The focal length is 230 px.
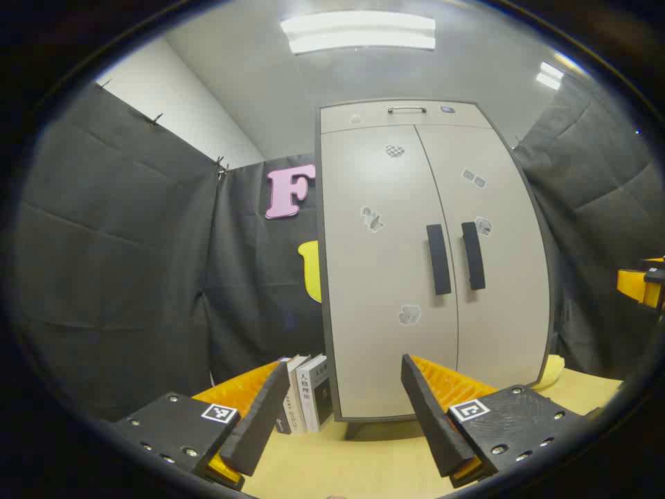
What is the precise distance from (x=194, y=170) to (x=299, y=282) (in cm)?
94.3

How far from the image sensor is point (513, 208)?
39.2 centimetres

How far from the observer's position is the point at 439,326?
15.15 inches

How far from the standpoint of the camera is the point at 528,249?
365mm

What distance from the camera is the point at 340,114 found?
1.857 ft

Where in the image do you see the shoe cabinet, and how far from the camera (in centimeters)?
(433,263), 38.6 centimeters

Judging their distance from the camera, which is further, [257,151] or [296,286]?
[257,151]

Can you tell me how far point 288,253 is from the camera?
109.7 centimetres

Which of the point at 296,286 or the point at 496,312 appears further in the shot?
the point at 296,286

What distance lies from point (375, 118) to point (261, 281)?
94.7 cm

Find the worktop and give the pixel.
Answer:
[385,464]

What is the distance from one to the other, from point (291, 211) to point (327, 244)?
2.481ft

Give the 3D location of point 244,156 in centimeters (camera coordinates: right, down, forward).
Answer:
(-105.3, -123.5, 226.2)

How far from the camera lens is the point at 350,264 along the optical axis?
17.97 inches

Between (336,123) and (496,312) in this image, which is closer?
(496,312)

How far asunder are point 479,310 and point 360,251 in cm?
29.3

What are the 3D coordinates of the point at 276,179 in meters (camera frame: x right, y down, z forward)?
(-0.336, -0.471, 1.236)

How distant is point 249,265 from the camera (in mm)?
1097

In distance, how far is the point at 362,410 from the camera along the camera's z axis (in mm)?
380
